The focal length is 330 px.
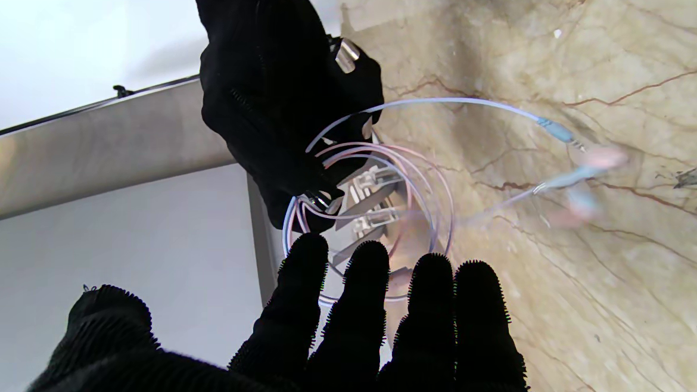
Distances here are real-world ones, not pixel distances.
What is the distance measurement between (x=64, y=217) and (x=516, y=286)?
0.85m

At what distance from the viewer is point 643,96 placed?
0.564 feet

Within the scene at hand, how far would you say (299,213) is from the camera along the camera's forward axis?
7.34 inches

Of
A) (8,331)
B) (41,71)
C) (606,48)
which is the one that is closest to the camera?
(606,48)

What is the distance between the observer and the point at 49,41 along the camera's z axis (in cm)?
122.6

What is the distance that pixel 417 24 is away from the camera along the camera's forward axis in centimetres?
39.3

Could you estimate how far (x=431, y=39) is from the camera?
0.37 meters

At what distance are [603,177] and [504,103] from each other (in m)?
0.10

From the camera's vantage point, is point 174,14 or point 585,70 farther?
point 174,14

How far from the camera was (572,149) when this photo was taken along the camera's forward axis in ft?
0.74

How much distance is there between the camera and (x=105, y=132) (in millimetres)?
836

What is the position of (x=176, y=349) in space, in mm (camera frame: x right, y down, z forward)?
(-267, 238, 483)

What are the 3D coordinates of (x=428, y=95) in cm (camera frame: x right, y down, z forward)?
(9.9, -12.6, 41.7)

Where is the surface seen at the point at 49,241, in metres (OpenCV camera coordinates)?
(-0.613, 0.093, 0.625)

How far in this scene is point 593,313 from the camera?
24.6cm

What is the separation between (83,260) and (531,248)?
739 mm

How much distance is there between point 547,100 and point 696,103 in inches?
3.51

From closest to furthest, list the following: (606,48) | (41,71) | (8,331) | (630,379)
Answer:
(606,48), (630,379), (8,331), (41,71)

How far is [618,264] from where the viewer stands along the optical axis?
214mm

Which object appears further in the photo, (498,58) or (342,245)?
(342,245)

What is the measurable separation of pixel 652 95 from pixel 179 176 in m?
0.77

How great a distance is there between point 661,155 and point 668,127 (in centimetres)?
1.5

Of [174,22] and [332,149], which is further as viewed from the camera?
[174,22]
